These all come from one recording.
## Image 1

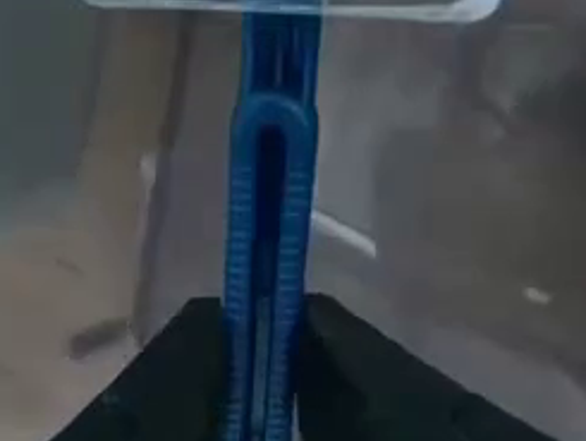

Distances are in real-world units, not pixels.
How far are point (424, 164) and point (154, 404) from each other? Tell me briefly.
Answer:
They're about 93 millimeters apart.
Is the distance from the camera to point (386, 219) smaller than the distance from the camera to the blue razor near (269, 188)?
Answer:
no
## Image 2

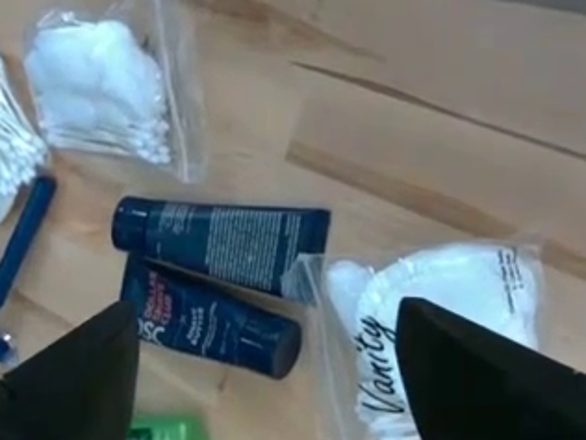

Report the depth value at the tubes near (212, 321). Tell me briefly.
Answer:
Estimated at 285 millimeters.
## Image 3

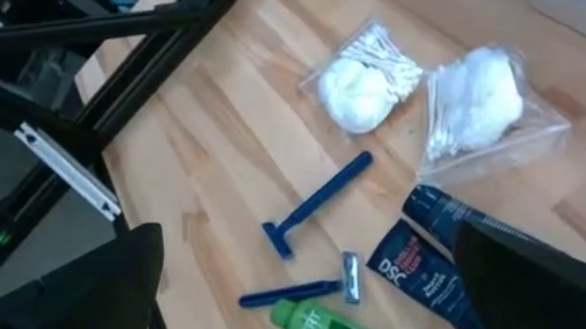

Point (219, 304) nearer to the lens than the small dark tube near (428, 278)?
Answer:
no
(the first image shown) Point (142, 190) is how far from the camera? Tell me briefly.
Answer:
It's 182 millimeters away.
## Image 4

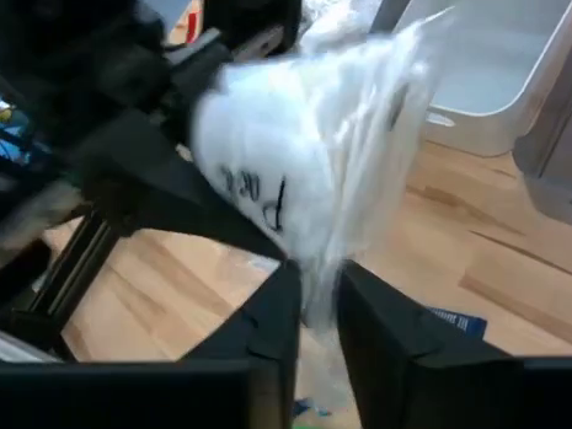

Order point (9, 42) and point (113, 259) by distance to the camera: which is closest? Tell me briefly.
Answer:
Closer: point (9, 42)
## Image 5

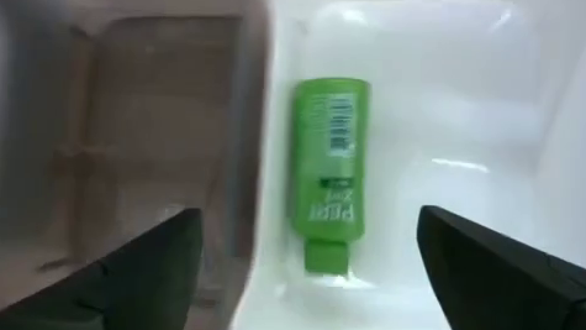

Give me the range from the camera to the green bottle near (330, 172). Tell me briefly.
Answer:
I'd say 202 millimeters.
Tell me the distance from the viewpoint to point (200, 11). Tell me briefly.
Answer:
Estimated at 247 millimeters.
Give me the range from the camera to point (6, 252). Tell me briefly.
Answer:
Approximately 223 millimeters.
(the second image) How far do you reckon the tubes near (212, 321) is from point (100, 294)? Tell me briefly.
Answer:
approx 81 millimeters
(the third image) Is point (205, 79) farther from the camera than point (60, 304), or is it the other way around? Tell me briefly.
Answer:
It's point (205, 79).
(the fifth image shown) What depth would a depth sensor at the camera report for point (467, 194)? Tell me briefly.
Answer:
Estimated at 218 millimeters.
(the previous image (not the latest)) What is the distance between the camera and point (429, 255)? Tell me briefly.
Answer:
Close to 336 millimeters.
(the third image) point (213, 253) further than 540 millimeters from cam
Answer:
no
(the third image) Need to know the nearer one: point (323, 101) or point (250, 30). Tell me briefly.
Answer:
Going with point (323, 101).
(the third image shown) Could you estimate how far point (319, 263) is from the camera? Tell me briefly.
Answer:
363 millimeters, roughly.
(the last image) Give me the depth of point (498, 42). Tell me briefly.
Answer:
219 millimeters or so.
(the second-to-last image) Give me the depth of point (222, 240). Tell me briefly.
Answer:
Estimated at 153 millimeters.
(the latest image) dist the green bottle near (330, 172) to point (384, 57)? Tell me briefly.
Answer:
~79 millimeters
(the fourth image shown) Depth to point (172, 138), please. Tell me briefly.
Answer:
Close to 163 millimeters.
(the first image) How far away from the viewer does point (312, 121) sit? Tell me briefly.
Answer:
About 94 millimeters from the camera.
